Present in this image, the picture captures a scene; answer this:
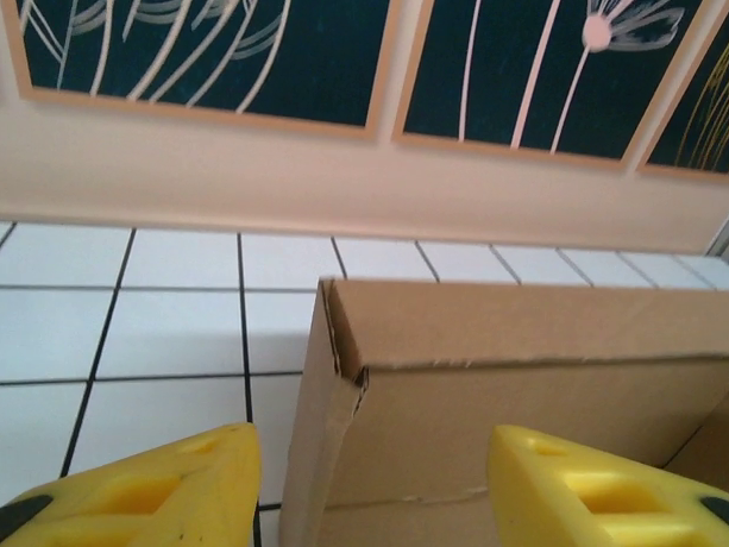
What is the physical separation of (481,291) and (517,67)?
41.1cm

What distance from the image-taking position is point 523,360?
0.156m

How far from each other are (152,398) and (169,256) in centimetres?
16.8

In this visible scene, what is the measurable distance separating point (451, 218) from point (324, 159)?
0.594 feet

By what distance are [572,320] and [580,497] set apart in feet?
0.399

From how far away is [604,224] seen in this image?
66.0 centimetres

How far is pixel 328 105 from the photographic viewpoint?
0.479 m

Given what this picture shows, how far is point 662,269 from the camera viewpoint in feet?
2.055

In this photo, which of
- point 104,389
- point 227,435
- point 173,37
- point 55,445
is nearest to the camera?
point 227,435

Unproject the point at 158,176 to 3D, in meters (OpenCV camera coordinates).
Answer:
(-0.210, -0.099, 0.478)

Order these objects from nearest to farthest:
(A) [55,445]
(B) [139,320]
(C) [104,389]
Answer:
(A) [55,445]
(C) [104,389]
(B) [139,320]

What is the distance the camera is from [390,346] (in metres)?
0.148

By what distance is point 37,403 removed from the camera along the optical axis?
0.930 feet

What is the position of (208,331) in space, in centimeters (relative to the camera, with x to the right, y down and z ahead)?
(-12.1, 4.5, 36.4)

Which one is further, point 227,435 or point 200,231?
point 200,231

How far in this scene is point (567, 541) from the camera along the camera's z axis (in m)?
0.060

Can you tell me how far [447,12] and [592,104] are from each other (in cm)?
21.8

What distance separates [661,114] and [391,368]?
0.613m

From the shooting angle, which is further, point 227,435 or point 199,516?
point 227,435

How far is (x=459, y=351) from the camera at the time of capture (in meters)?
0.152

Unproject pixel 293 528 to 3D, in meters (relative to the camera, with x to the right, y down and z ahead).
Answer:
(-0.031, 0.109, 0.200)

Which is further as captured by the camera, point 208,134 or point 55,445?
point 208,134

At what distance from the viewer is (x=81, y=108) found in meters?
0.429
